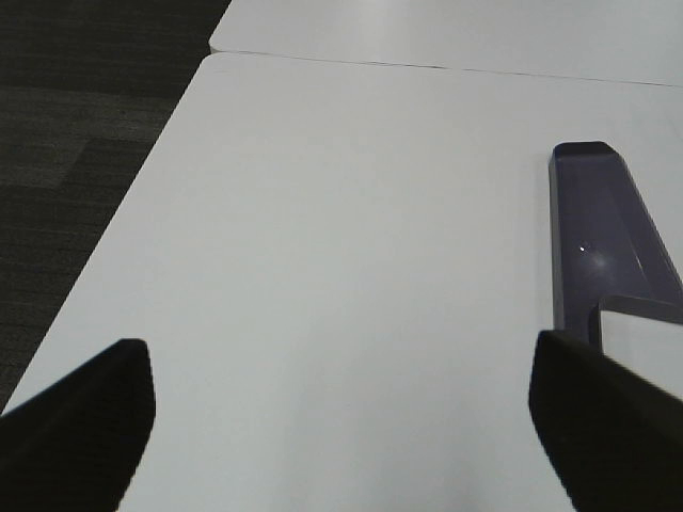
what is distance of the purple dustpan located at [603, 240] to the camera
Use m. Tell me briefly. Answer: 0.489 m.
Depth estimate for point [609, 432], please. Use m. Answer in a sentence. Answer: It's roughly 0.091 m from the lens.
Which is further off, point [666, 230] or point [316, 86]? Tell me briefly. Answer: Probably point [316, 86].
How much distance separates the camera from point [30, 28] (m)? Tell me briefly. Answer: Around 2.230 m.
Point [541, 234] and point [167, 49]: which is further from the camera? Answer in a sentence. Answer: Point [167, 49] lies farther out.
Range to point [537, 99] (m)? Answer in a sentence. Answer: The camera is 0.643 m from point [537, 99].
